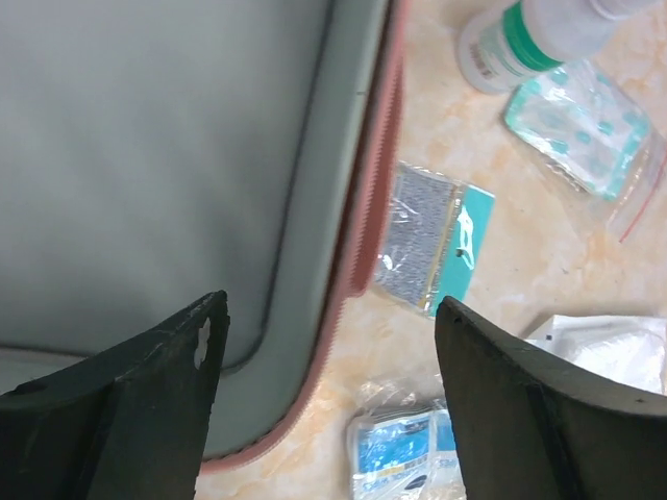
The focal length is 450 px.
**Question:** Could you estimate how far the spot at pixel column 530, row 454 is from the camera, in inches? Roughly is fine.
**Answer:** The spot at pixel column 530, row 454 sits about 3 inches away.

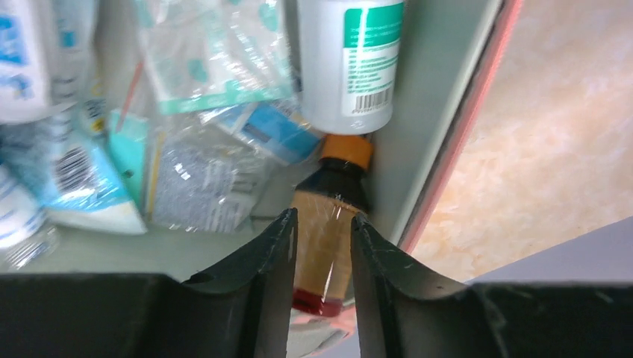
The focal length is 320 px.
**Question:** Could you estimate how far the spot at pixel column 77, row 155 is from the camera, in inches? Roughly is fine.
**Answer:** The spot at pixel column 77, row 155 sits about 7 inches away.

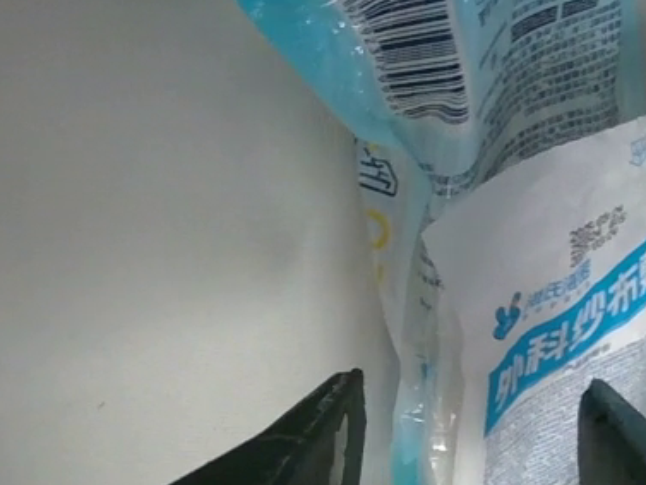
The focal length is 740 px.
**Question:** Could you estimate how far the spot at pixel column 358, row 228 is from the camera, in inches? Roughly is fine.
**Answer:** The spot at pixel column 358, row 228 sits about 7 inches away.

